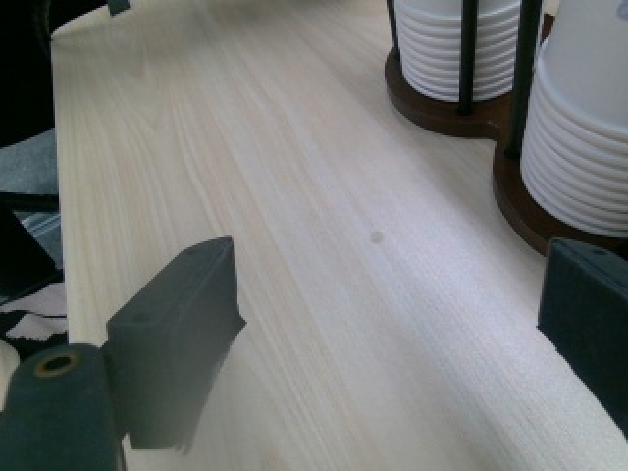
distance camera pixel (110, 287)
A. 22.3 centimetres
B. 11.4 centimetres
A. 22.3 centimetres
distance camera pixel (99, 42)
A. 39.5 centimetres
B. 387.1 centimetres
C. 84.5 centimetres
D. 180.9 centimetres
A. 39.5 centimetres
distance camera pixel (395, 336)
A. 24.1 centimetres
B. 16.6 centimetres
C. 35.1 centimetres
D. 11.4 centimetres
B. 16.6 centimetres
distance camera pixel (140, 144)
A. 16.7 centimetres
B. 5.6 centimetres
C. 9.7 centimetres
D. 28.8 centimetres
D. 28.8 centimetres
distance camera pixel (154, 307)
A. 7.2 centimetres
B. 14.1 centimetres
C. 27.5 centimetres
A. 7.2 centimetres
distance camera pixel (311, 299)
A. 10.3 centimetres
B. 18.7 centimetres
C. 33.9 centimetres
B. 18.7 centimetres
